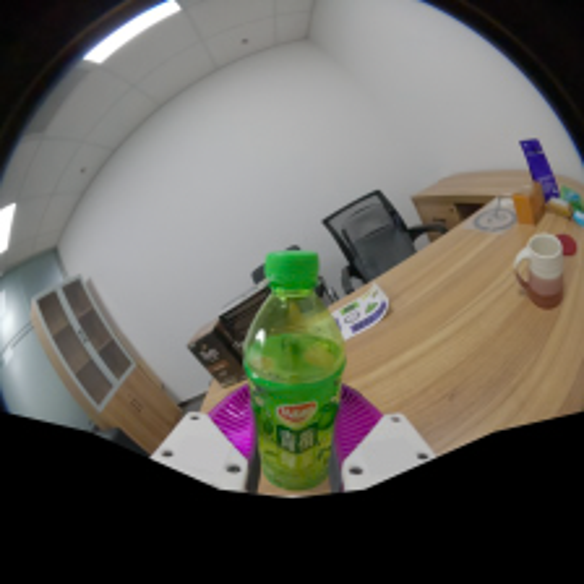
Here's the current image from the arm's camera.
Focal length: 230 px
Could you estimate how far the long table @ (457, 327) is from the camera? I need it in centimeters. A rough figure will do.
Approx. 27 cm
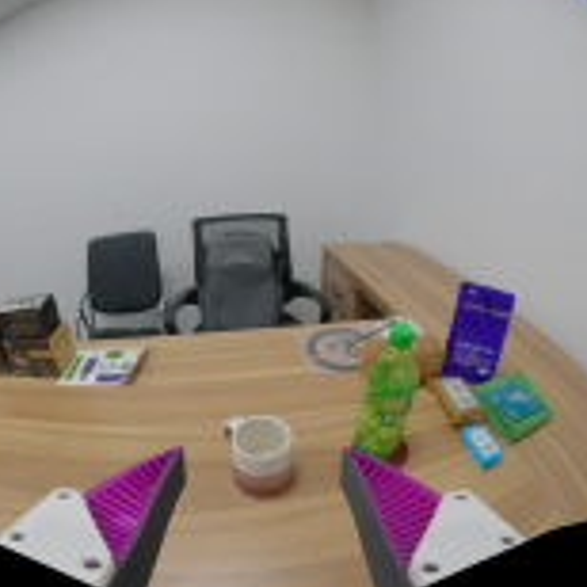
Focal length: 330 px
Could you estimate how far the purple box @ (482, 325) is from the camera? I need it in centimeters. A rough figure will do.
Approx. 56 cm
